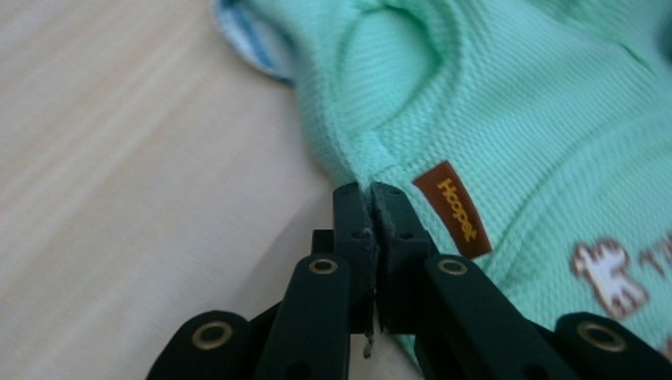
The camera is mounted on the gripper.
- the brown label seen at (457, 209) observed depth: 10 centimeters
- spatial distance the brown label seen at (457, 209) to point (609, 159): 6 centimeters
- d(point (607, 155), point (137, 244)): 15 centimeters
